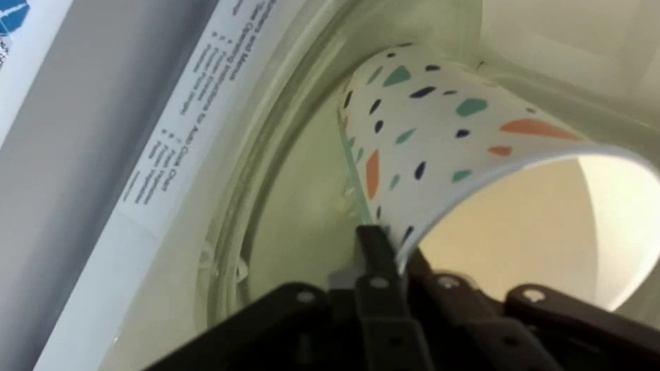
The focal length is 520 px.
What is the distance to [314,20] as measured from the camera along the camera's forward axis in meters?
0.213

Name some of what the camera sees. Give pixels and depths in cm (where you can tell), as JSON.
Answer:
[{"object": "glass turntable", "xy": [289, 250]}, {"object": "cup", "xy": [445, 115], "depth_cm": 17.6}]

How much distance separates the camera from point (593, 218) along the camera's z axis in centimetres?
19.2

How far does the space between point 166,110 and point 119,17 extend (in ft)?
0.127

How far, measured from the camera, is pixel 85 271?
20.9 centimetres

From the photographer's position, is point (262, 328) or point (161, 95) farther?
point (161, 95)

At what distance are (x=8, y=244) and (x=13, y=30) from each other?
0.449m

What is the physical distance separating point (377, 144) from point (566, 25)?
23.8cm

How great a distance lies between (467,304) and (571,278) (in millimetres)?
97

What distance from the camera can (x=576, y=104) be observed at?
0.426m

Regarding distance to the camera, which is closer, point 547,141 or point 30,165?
point 547,141

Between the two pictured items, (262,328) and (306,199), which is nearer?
(262,328)

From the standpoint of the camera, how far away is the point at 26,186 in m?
0.190

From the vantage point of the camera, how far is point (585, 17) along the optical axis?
0.341m

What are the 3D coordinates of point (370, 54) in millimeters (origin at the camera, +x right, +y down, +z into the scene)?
(20, -66, 264)

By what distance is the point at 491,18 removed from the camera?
390mm

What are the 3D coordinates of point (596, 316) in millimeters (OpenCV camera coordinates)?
(58, 29, 117)

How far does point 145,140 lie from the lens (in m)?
0.216
